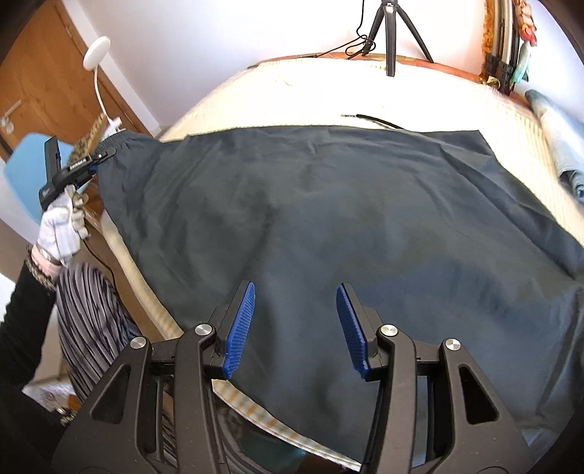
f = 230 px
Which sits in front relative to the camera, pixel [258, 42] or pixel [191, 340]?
pixel [191, 340]

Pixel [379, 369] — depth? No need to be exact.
approx. 6 centimetres

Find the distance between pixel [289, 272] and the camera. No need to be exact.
approx. 17 centimetres

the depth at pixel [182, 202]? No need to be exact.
approx. 24 centimetres

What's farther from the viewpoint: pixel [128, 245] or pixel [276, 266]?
pixel [128, 245]

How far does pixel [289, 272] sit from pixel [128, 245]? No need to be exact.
approx. 22 centimetres

